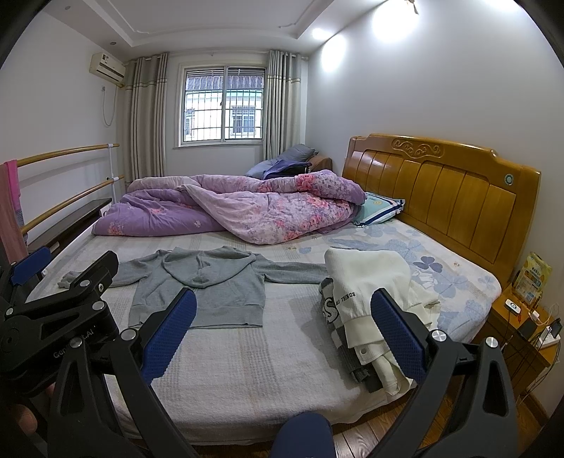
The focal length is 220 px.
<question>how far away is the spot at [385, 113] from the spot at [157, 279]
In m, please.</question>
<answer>About 1.983 m apart.</answer>
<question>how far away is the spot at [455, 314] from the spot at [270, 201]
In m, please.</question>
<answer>About 1.037 m apart.</answer>
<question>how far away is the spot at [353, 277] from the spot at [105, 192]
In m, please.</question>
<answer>About 3.116 m apart.</answer>
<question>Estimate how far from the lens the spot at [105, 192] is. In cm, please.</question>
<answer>About 218.5 cm.</answer>
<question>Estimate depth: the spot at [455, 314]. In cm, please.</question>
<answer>Its depth is about 52.4 cm.</answer>
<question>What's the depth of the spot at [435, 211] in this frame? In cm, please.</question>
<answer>Its depth is about 103.9 cm.</answer>
